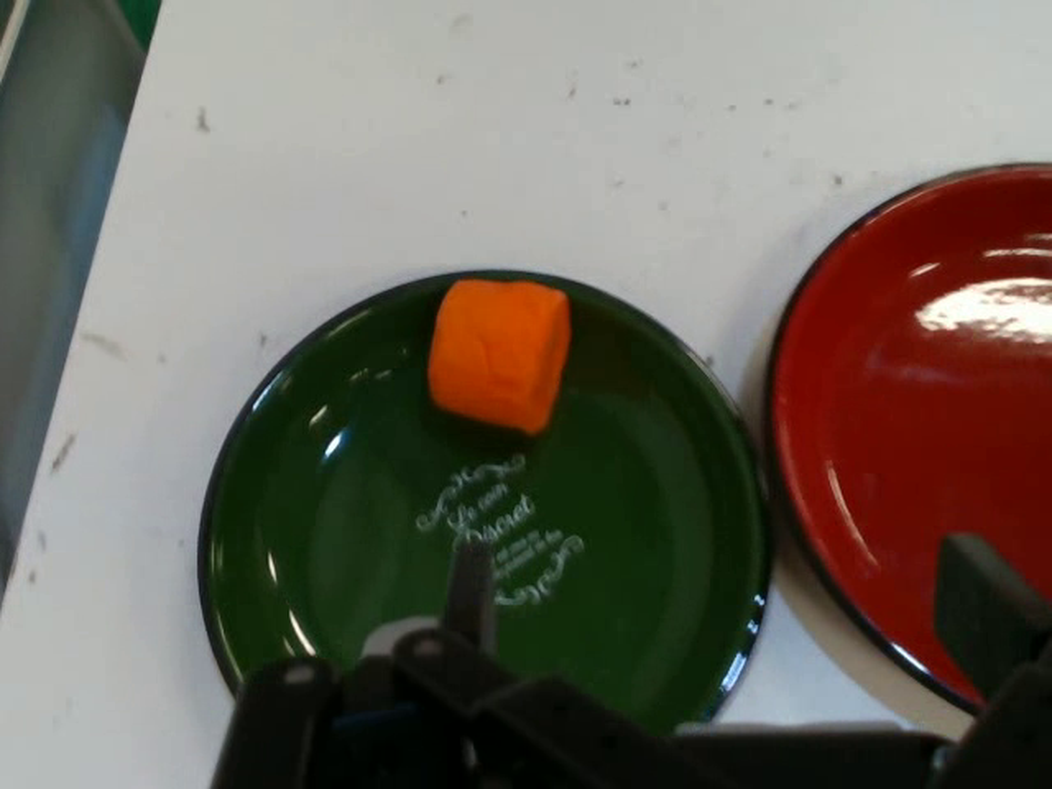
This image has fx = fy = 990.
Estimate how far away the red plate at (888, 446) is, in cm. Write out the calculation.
Real span ≈ 19.8 cm
Edge pixels: (908, 191), (908, 671)
Span in pixels = 671 - 191 = 480 px
Depth = focal length * real span / span in pixels = 990 * 19.8 / 480 = 40.8 cm
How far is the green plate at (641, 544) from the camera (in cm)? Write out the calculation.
Real span ≈ 21.8 cm
Edge pixels: (215, 469), (765, 517)
Span in pixels = sqrt((765 - 215)^2 + (517 - 469)^2) = 552 px
Depth = focal length * real span / span in pixels = 990 * 21.8 / 552 = 39.1 cm
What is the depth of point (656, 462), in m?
0.418
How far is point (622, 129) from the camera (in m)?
0.493
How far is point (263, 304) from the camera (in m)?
0.466
